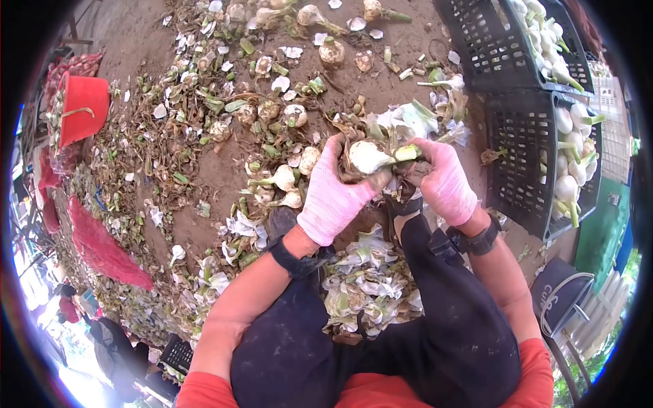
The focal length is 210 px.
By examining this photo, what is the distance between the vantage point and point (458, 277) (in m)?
0.22

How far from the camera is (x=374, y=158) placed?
0.24 m

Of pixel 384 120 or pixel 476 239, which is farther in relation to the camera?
pixel 384 120

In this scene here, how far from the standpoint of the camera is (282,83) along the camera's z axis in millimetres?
381

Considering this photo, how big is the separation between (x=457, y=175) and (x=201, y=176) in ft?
1.79

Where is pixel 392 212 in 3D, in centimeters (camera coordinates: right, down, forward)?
(13.3, 2.3, 42.2)

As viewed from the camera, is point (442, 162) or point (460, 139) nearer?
point (442, 162)

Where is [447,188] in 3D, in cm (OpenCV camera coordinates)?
(13.1, -1.4, 20.3)

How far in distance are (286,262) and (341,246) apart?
28.5 cm

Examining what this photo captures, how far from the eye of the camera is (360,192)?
22.7cm

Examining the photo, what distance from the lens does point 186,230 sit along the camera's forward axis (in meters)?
0.53

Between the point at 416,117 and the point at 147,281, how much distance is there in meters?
1.12

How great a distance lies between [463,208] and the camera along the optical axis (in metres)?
0.20

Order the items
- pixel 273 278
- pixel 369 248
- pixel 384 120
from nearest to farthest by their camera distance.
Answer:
pixel 273 278 < pixel 384 120 < pixel 369 248

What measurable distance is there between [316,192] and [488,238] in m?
0.22

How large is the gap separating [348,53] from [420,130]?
221 millimetres

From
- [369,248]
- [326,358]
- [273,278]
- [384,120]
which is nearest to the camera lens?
[326,358]

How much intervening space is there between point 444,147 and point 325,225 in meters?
0.17

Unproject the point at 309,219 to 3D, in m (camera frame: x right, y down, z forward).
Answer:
(-0.021, 0.020, 0.237)

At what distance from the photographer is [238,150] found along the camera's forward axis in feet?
1.46

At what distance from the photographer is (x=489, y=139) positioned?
397mm

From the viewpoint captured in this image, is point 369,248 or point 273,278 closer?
point 273,278

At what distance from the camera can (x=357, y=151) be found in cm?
23.9
